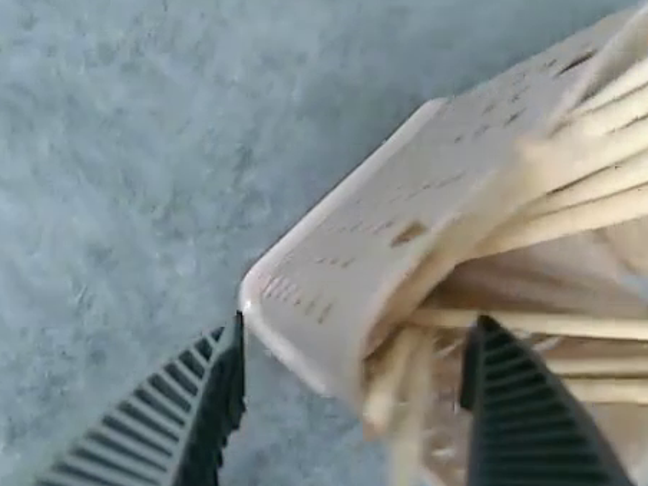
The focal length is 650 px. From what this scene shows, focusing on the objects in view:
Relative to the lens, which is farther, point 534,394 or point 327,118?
point 327,118

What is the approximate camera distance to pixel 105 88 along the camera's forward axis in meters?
0.23

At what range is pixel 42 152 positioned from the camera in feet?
0.76

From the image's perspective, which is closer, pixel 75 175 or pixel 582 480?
pixel 582 480

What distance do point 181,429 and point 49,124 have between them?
0.17m

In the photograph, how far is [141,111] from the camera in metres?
0.24

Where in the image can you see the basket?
(336,284)

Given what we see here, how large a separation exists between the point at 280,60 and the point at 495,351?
165mm

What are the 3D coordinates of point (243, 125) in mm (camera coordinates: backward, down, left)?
(-249, -46, 31)

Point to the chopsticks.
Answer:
(610, 177)

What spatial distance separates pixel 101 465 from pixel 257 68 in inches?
7.30

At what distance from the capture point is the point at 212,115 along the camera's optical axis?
24.6 cm

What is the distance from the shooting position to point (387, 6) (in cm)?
25.1

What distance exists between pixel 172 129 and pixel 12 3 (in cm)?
7.1

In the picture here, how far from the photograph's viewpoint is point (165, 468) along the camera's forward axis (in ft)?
0.29

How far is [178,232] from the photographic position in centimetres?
25.4

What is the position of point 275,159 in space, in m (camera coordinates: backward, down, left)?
(-0.255, -0.033, 0.019)

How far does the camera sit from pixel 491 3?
0.26 m
